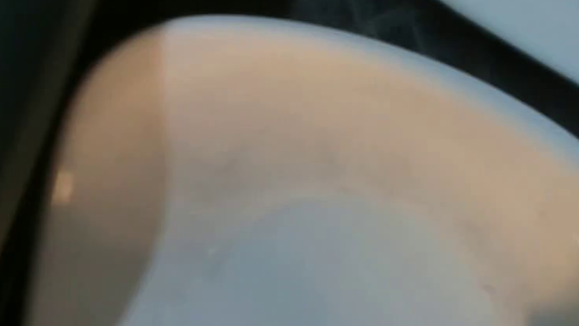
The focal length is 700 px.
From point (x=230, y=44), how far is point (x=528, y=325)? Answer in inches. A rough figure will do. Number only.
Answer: 3
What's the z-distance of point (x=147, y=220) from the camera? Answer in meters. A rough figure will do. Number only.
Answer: 0.14
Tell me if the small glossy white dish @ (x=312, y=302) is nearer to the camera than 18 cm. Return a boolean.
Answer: true
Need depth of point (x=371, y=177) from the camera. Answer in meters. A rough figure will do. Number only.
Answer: 0.12
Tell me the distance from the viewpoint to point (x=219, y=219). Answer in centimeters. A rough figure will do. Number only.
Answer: 14
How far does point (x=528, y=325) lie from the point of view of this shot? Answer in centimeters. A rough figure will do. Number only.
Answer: 12
